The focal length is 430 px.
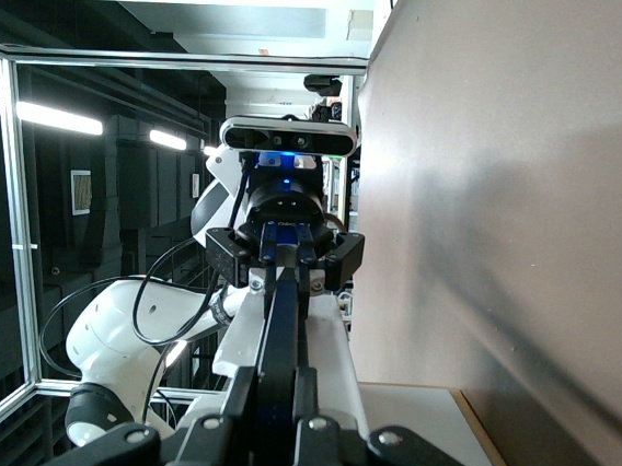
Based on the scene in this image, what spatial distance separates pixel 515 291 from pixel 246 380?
0.224 metres

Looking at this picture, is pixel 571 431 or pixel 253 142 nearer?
pixel 571 431

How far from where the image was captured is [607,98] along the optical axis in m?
0.210

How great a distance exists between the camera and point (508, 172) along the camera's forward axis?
1.039ft

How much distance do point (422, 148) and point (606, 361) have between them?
425mm

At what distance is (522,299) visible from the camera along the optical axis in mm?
285

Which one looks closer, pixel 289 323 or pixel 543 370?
pixel 289 323

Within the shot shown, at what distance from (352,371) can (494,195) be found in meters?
0.217

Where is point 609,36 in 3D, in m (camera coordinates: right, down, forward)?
(0.149, -0.098, 0.212)

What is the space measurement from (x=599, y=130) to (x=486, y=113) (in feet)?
0.530

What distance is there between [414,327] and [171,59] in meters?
1.130

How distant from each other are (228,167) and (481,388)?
286mm

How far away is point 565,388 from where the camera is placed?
0.231m

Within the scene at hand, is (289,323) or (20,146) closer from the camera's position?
(289,323)

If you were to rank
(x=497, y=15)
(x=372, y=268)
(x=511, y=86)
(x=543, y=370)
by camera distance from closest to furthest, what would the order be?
(x=543, y=370) < (x=511, y=86) < (x=497, y=15) < (x=372, y=268)

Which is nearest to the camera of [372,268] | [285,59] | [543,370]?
[543,370]

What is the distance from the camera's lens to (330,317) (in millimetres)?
246

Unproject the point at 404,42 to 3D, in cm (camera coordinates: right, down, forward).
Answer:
(16.6, -33.8, 75.3)

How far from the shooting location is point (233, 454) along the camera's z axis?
0.113m

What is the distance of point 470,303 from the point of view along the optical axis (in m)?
0.380

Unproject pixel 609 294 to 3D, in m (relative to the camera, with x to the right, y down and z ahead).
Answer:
(0.142, 0.029, 0.201)

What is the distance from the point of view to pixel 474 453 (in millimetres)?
289

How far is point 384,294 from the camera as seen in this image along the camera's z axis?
82.2 centimetres
